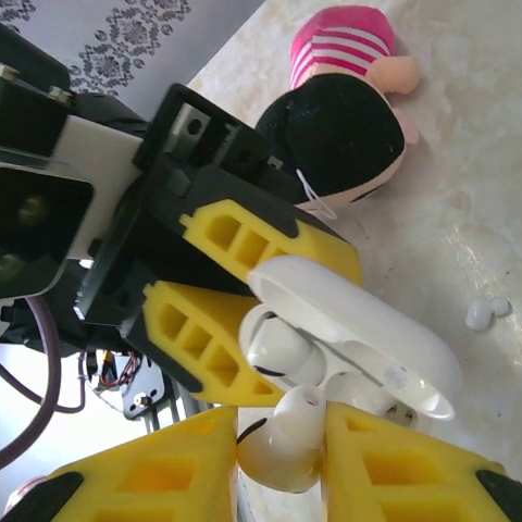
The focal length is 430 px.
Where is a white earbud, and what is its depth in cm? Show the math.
Position in the image: (280, 448)
Opposite edges: (275, 488), (285, 394)
Apparent size = √((285 − 275)² + (488 − 394)²) = 95 px
Real size ≈ 1.9 cm
Distance from the camera = focal length × real size ÷ apparent size = 430 × 1.9 ÷ 95 = 8.6 cm
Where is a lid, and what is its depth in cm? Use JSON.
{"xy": [398, 350], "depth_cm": 10.1}
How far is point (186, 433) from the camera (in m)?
0.076
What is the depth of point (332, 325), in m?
0.107
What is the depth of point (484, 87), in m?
0.316
